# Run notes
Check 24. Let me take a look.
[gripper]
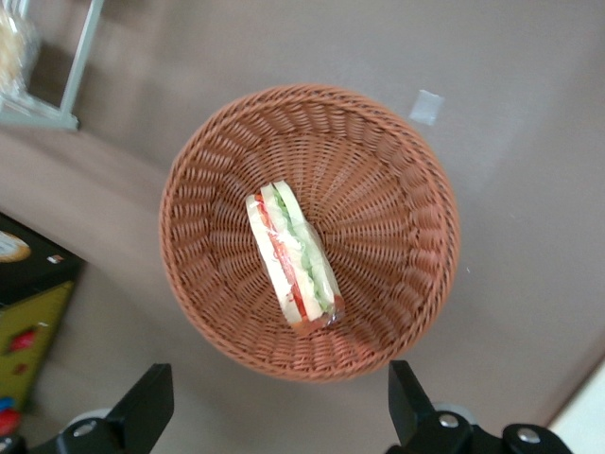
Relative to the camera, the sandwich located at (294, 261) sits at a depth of 31.7 cm.
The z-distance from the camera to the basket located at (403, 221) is 38.4 cm.
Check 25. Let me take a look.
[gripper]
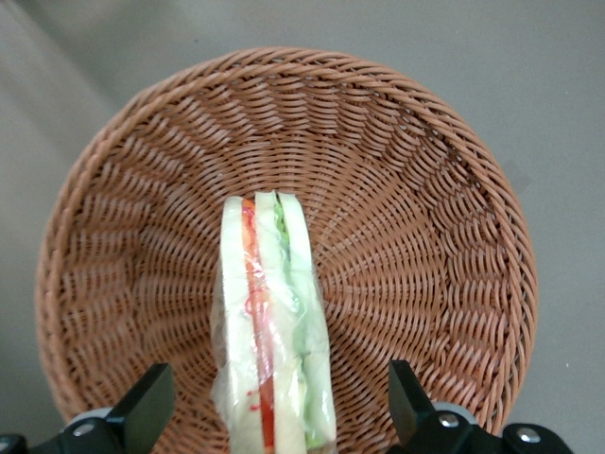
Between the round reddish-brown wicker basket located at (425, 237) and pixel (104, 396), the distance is 23.2 cm.
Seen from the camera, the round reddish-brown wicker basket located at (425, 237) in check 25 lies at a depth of 25.6 cm.
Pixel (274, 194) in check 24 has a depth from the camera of 36.5 cm.
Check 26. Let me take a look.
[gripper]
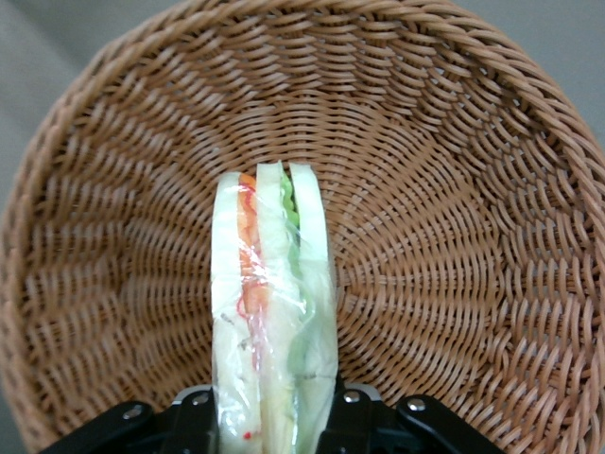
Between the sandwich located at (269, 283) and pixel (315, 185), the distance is 5.6 cm.
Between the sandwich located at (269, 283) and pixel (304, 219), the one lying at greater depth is pixel (304, 219).
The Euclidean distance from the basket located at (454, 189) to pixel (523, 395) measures 11.3 cm.
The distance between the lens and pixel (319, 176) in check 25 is 25.3 cm.
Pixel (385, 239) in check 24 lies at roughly 38.7 cm from the camera.
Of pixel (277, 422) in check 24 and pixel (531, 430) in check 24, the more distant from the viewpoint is pixel (277, 422) in check 24.
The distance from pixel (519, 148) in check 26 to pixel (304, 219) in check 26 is 11.6 cm.
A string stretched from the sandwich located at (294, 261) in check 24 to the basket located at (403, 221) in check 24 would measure 13.5 cm.
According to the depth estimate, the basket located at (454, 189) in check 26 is 20.6 cm from the camera.
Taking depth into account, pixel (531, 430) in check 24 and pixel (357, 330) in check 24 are 30.5 cm apart.
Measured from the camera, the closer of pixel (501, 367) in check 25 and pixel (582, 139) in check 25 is pixel (501, 367) in check 25.
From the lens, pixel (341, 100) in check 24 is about 32.6 cm away.
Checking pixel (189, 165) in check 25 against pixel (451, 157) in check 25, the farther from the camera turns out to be pixel (189, 165) in check 25.
